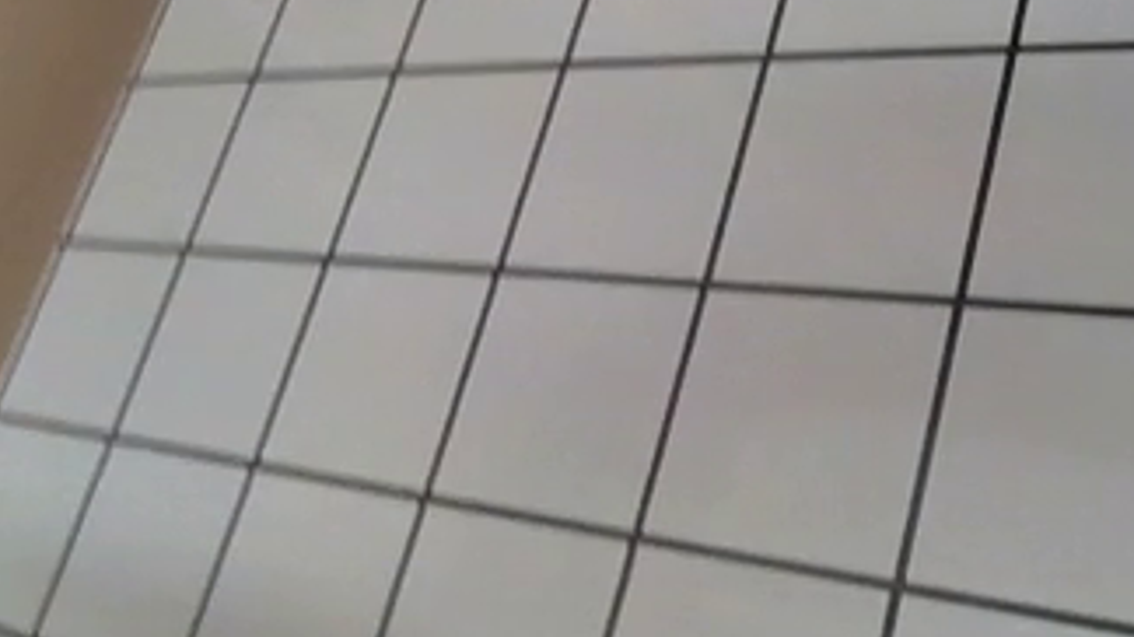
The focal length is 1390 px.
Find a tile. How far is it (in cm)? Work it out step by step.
Position in the image: (1093, 456)
Edge pixels: (1068, 605), (1111, 318)
Size in pixels = sqrt((1111 - 1068)^2 + (605 - 318)^2) = 290 px
Actual size ≈ 9.3 cm
Distance from the camera = focal length * actual size / size in pixels = 1390 * 9.3 / 290 = 44.6 cm
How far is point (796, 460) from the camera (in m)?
0.480
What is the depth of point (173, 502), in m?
0.627
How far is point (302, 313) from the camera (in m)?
0.633
